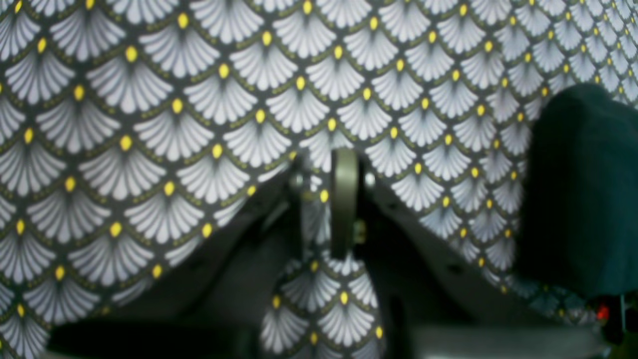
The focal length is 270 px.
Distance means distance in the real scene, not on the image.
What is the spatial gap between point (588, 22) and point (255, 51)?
0.780 feet

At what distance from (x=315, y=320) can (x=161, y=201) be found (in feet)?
0.336

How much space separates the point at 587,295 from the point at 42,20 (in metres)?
0.303

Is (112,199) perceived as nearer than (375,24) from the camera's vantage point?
Yes

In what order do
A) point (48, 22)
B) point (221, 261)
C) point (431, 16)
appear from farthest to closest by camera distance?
1. point (431, 16)
2. point (48, 22)
3. point (221, 261)

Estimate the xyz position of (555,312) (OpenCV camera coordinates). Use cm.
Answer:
(17.0, 9.6, 19.7)

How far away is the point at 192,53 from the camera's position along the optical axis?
129mm

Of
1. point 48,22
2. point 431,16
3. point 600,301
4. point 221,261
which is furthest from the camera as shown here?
point 600,301

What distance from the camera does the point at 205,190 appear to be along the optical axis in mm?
133

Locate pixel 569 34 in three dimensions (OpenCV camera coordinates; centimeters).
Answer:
(17.3, -10.4, 18.7)

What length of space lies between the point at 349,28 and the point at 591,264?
188 mm

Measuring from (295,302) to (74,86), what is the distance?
14.7 cm

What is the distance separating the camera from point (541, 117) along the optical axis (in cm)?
18.2

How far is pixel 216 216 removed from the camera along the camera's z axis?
0.443ft

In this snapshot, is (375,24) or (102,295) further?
(375,24)

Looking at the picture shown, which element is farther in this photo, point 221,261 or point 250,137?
point 250,137

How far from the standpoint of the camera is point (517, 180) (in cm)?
18.1

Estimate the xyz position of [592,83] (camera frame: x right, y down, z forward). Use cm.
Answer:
(18.7, -6.9, 18.5)

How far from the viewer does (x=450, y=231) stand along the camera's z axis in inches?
6.69

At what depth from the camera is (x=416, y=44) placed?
158 millimetres

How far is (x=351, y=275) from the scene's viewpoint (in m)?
0.156

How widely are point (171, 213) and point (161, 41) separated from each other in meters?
0.081

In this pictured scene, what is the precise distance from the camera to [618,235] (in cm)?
14.4
